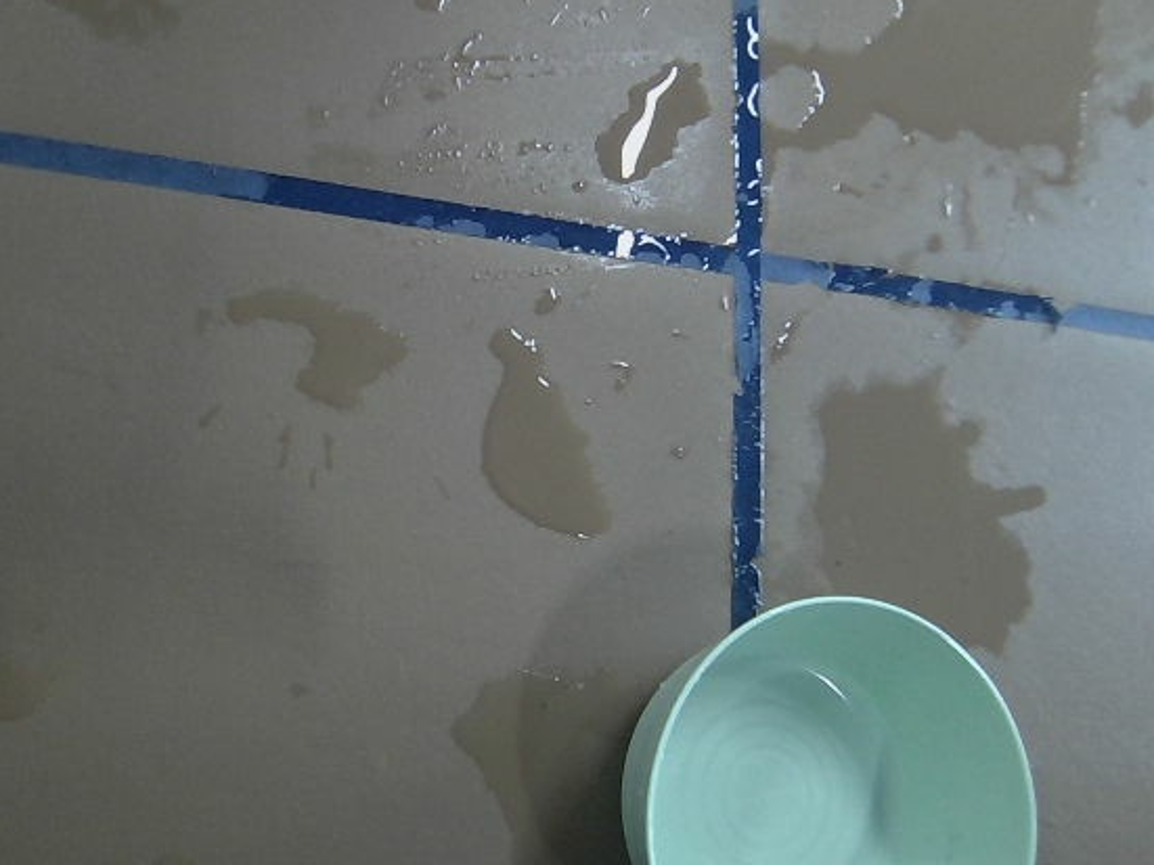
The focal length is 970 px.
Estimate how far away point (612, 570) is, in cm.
30.2
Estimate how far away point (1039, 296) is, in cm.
36.1
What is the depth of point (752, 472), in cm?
32.0
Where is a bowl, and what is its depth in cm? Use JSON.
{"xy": [830, 807], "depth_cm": 30.3}
